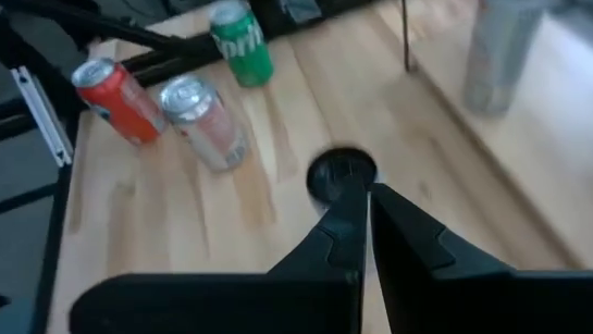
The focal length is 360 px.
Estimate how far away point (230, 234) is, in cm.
41.9
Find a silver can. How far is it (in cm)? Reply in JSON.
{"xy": [204, 121], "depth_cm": 39.9}
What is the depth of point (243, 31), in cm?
48.0
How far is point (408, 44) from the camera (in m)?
0.50
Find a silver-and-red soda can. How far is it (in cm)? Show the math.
Pixel: (109, 89)
Edges: (103, 117), (137, 82)
Size in the image = sqrt((137 - 103)^2 + (117 - 82)^2) = 49 px
True size ≈ 6.4 cm
Depth = focal length * true size / size in the image = 360 * 6.4 / 49 = 47.0 cm
